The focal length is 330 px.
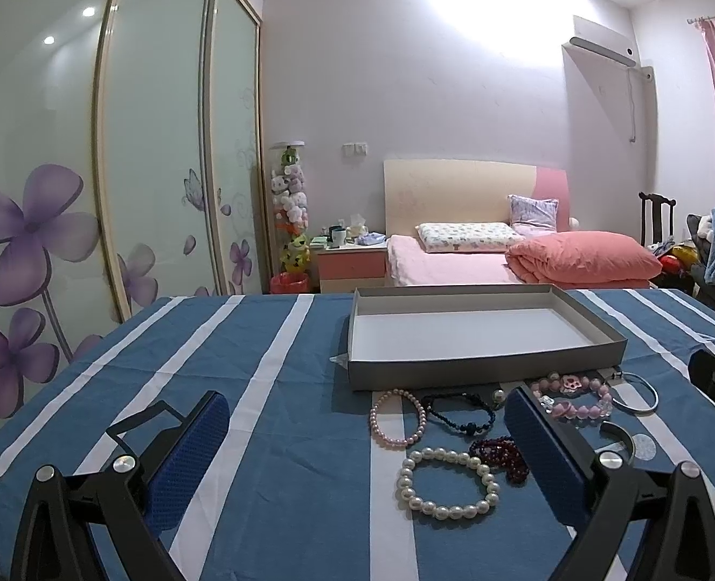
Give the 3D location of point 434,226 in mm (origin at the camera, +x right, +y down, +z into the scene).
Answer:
(515, -434, 2165)

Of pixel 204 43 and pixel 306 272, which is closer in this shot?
pixel 204 43

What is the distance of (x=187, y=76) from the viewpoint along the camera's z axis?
114.1 centimetres

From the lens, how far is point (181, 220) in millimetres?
1269

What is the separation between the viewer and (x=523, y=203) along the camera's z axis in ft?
6.984

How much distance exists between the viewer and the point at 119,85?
0.715 m

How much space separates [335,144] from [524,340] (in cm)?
215.9

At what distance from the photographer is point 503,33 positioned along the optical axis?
72.36 inches

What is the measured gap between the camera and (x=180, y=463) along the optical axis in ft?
0.233

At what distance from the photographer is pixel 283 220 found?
2.205 metres

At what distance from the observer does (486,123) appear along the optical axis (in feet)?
6.918

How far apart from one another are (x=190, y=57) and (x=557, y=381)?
175.6cm

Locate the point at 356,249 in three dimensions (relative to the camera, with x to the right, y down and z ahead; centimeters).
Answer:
(-0.7, -25.7, 209.4)

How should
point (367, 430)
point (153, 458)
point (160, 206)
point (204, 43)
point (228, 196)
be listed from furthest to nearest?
point (228, 196) > point (204, 43) > point (160, 206) > point (367, 430) > point (153, 458)

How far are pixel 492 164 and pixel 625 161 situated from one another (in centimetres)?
145.8

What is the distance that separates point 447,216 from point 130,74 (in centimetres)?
209.0

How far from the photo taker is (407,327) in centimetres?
43.6

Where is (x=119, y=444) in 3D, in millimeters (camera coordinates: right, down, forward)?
(-219, 139, 221)

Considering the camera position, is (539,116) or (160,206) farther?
(539,116)

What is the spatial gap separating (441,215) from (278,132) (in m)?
1.322

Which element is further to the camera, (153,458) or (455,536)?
(455,536)

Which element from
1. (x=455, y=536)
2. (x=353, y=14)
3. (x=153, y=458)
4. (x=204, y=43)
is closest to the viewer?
(x=153, y=458)

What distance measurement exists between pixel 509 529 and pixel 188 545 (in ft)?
0.682
